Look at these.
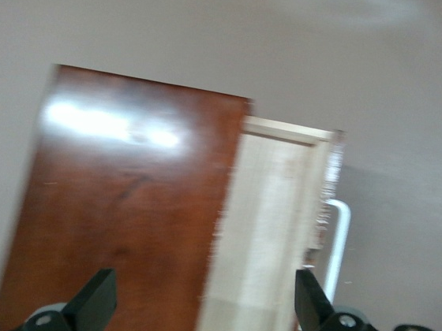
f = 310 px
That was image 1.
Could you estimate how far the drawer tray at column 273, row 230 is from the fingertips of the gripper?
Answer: 26.4 cm
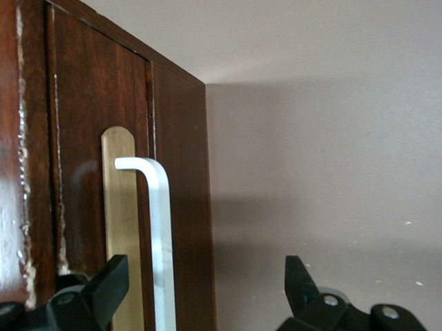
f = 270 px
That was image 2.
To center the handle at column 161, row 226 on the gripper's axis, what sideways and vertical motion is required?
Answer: 2.6 cm left and 2.8 cm up
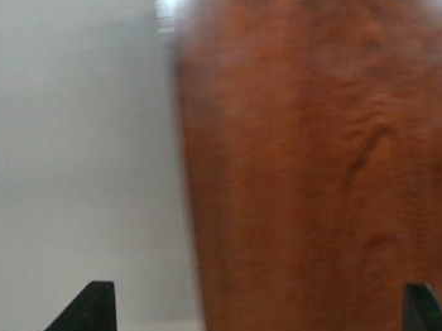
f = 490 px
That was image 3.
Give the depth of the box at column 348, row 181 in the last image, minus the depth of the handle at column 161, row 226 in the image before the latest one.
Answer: 22.4 cm
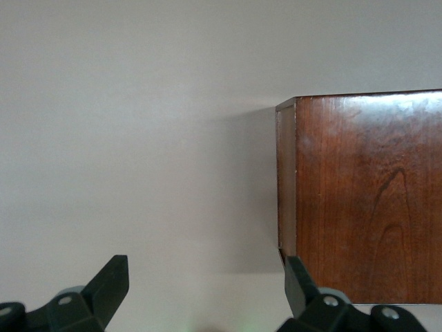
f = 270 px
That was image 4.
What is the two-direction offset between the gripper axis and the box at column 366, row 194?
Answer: 23.3 cm right and 0.0 cm up
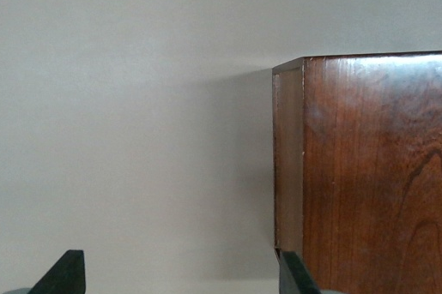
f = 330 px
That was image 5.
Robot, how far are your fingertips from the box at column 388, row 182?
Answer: 33.4 cm
